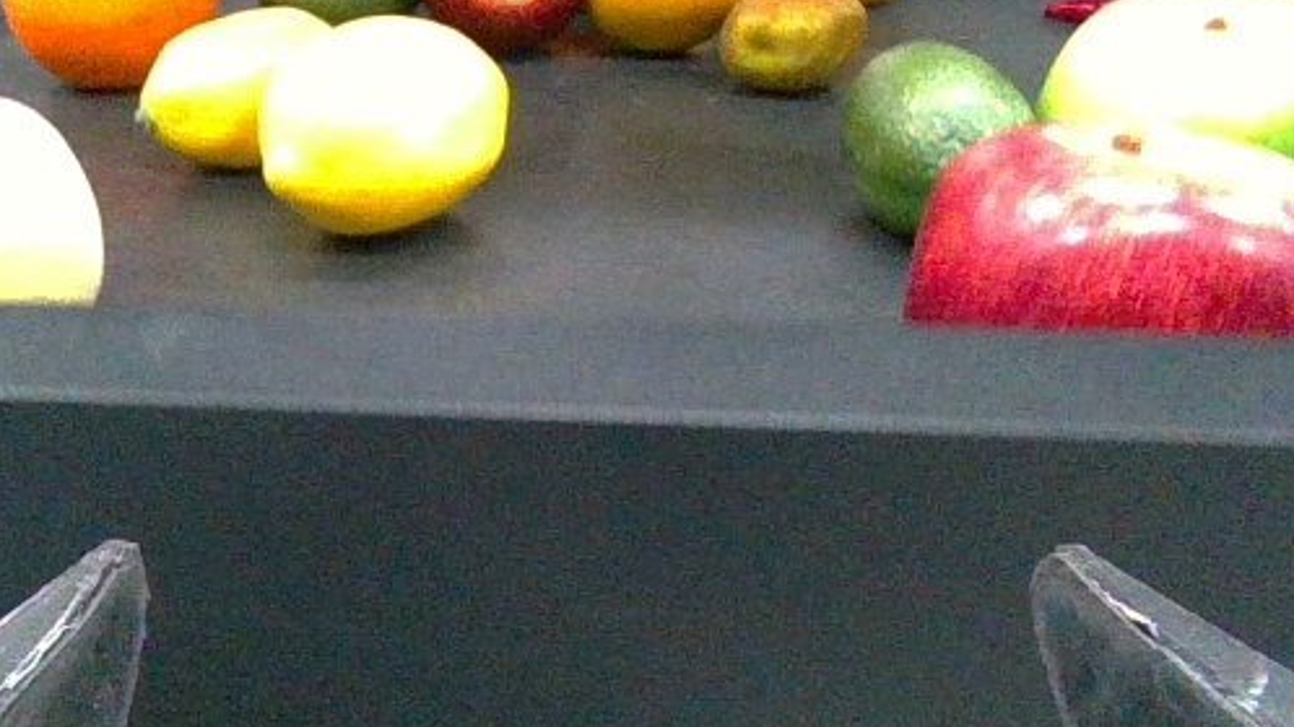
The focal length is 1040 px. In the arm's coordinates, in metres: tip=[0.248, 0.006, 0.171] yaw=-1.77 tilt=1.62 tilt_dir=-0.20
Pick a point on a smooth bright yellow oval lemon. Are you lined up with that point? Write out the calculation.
Smooth bright yellow oval lemon: at (385, 125)
Where the gripper would land, going straight down: below the image
Gap right in the image ≈ -0.042 m
Gap up in the image ≈ 0.227 m
Image right, in the arm's axes = (cos(yaw), sin(yaw)) = (cos(-1.77), sin(-1.77)) = (-0.198, -0.980)
Image up, in the arm's axes = (-sin(yaw), cos(yaw)) = (0.980, -0.198)
Move = gap right * image right + gap up * image up = -0.042 * (-0.198, -0.980) + 0.227 * (0.980, -0.198) = (0.231, -0.004) m
Goal = tip + move = (0.248, 0.006) + (0.231, -0.004) = (0.479, 0.002) m
Distance to move = sqrt(0.231^2 + (-0.004)^2) = 0.231 m
Lined up (within 0.02 m)? 0.231 >= 0.02, so no
